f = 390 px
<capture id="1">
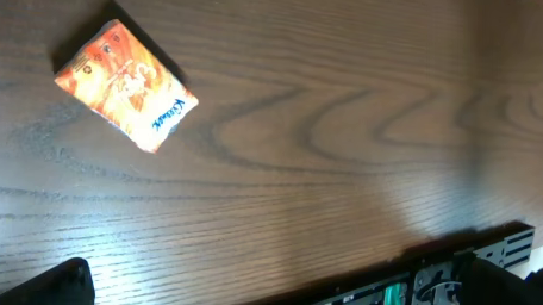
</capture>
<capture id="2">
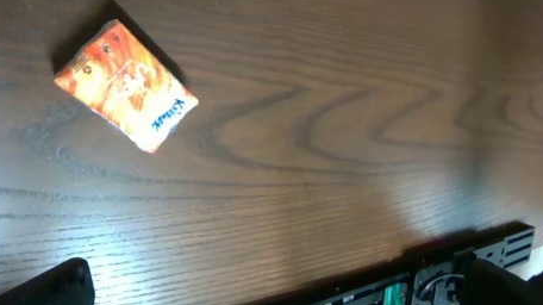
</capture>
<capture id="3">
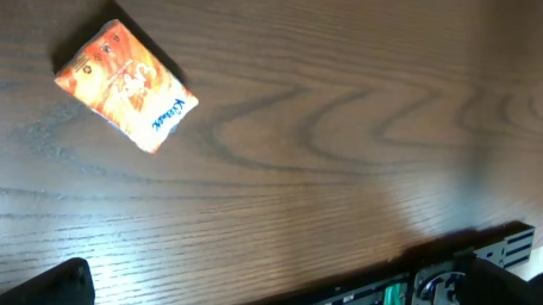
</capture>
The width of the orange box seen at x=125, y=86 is 1.9 in.
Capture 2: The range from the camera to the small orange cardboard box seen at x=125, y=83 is 9.3 in.
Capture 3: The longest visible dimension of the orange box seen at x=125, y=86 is 2.8 in.
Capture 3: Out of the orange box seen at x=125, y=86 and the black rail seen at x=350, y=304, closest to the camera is the orange box.
